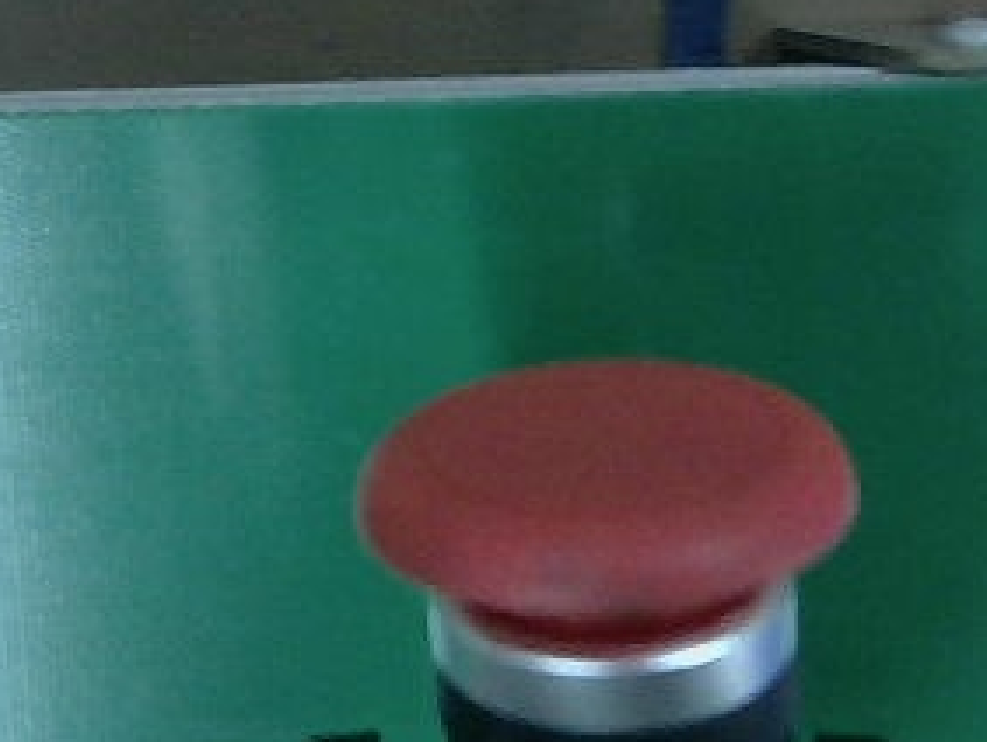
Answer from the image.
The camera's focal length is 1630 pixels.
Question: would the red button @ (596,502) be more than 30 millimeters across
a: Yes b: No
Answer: a

